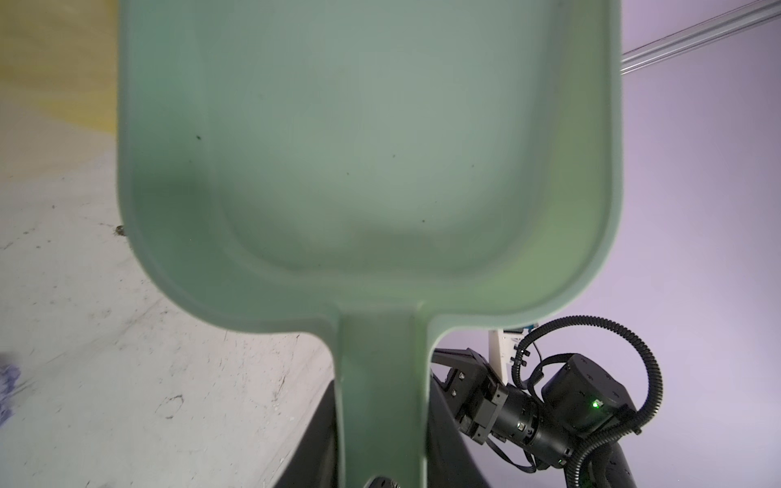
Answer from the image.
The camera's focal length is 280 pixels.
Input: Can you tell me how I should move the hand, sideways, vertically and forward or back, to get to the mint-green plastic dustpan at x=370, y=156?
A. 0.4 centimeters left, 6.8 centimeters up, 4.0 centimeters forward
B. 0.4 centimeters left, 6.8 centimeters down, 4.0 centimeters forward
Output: A
